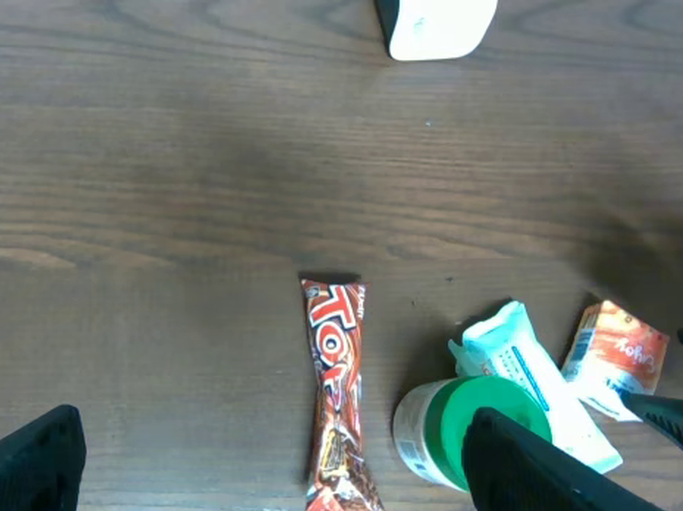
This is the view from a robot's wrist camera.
Question: Give me the in-plane correction for aiming the gripper at the crinkly packet. I need it in centimetres. Tell me briefly.
Answer: You'd go 4.5 cm right and 18.8 cm down.

Question: If the gripper moves 8.8 cm in the direction it points, is it still short of the crinkly packet, or not? True or false?
Answer: true

